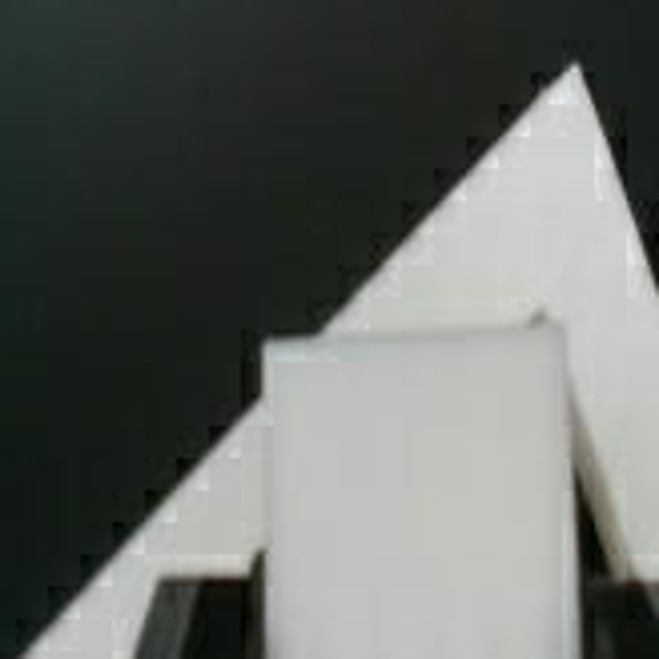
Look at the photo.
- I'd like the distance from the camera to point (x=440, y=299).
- About 130 mm
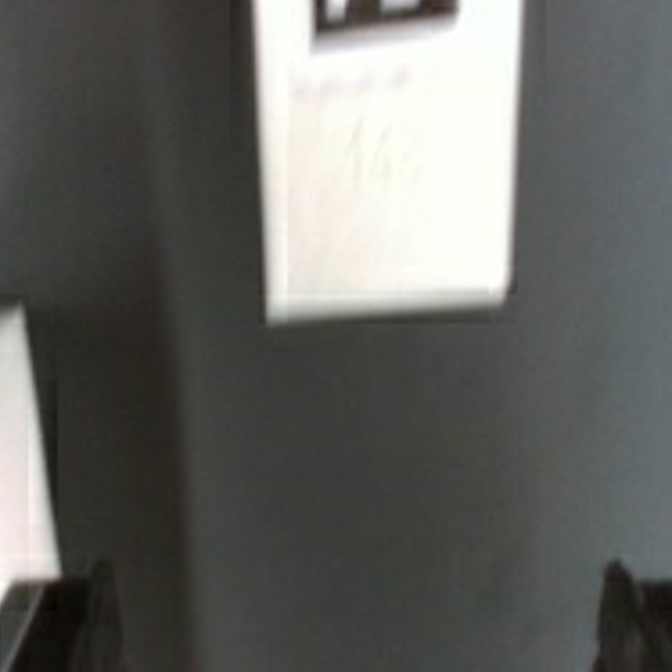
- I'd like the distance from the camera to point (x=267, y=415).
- About 127 mm
